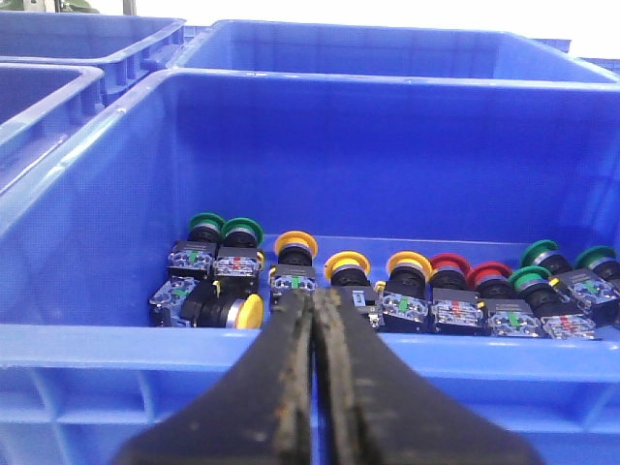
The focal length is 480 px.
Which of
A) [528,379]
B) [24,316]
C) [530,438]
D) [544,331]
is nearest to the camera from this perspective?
[528,379]

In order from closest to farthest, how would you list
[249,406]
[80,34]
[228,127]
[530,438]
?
[249,406] → [530,438] → [228,127] → [80,34]

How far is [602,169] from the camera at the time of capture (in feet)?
1.445

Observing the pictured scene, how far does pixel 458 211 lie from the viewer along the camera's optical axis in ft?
1.511

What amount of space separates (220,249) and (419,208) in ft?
0.634

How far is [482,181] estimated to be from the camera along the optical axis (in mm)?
446

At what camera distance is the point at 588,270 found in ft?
1.292

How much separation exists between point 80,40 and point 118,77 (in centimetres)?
30.1

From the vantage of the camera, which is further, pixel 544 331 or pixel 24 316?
pixel 544 331

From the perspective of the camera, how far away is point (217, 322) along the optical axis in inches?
13.17

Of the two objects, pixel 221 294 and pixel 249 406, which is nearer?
pixel 249 406

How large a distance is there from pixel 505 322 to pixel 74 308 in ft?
0.915

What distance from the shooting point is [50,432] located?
0.529ft

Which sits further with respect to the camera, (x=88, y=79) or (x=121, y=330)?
(x=88, y=79)

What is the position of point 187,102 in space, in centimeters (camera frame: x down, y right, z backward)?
(-9.2, -10.3, -39.9)

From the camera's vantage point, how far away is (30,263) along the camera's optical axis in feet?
0.654

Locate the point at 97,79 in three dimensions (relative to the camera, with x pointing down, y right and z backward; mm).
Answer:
(-107, -170, -385)

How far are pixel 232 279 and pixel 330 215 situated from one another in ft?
0.427

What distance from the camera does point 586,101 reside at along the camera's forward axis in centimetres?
41.1

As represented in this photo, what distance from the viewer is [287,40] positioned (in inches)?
26.87

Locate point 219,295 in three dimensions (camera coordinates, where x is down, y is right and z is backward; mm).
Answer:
(62, -68, -359)

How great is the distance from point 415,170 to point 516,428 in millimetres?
303

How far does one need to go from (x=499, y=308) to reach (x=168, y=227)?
26.4 centimetres
